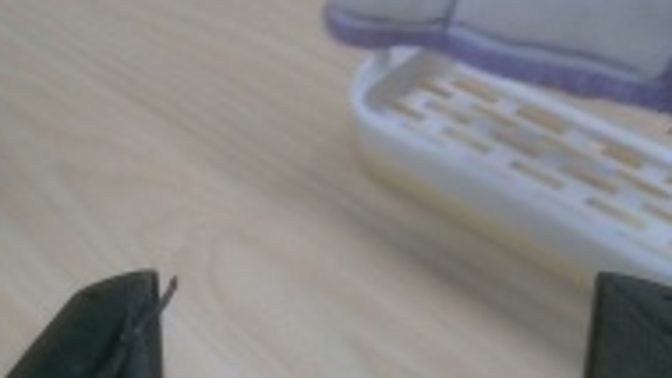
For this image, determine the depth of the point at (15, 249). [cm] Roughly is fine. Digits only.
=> 29
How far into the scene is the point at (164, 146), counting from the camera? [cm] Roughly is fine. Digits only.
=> 33
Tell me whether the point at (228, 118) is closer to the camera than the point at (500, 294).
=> No
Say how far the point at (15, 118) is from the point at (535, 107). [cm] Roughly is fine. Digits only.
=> 23
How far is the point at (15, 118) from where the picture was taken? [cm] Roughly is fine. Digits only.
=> 35
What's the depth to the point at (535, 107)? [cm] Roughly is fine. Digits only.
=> 31
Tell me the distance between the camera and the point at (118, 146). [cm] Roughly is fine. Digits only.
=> 33
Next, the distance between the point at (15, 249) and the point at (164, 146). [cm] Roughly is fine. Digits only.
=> 8
